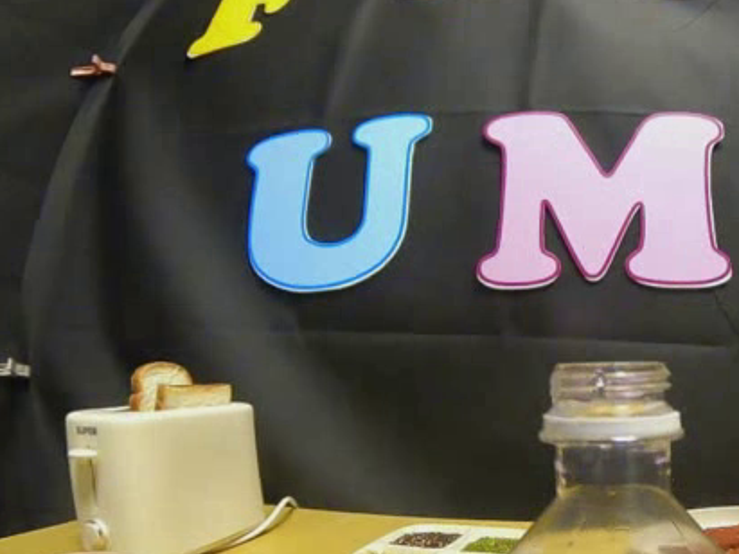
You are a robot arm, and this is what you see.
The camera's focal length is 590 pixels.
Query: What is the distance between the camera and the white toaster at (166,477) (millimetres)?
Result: roughly 519 millimetres
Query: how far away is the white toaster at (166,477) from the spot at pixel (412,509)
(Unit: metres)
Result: roughly 0.387 metres
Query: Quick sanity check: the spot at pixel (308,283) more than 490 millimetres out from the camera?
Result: yes
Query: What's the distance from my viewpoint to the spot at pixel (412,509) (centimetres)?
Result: roughly 75.8 centimetres
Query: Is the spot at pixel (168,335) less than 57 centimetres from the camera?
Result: no
